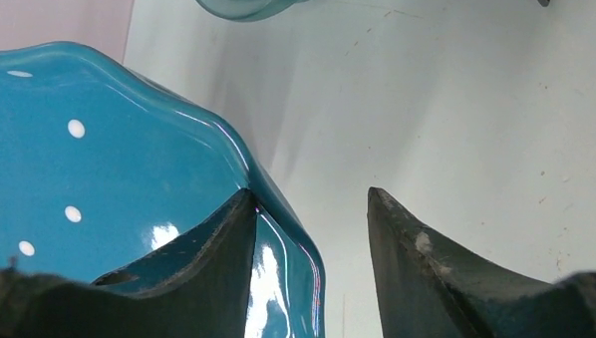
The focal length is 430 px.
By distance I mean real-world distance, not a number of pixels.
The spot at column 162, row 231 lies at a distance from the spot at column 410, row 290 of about 114 mm.
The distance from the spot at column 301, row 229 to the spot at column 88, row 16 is 574 mm.
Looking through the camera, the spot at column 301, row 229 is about 148 mm away.
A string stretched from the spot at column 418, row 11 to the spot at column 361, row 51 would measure 55 mm.
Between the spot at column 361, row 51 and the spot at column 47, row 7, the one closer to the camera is the spot at column 361, row 51.
